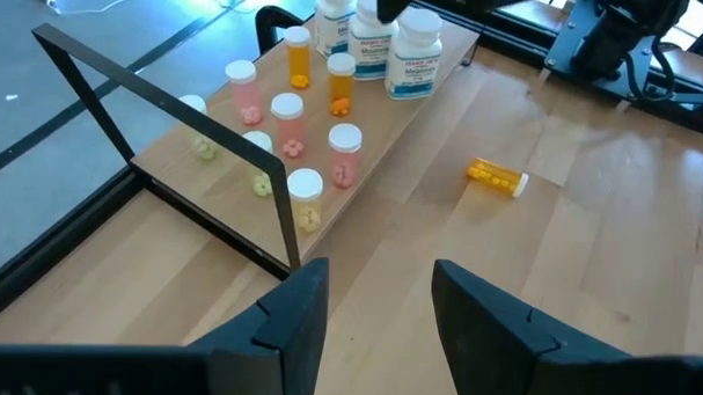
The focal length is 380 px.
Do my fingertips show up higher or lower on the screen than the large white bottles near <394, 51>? In the photo, the fingertips appear lower than the large white bottles near <394, 51>.
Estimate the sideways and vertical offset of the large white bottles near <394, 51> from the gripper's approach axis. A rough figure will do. The alignment correction needed for the large white bottles near <394, 51> in the tool frame is 4 cm to the right and 8 cm up.
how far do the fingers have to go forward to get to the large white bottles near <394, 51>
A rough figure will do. Something like 32 cm.
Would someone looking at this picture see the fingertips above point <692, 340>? Yes.
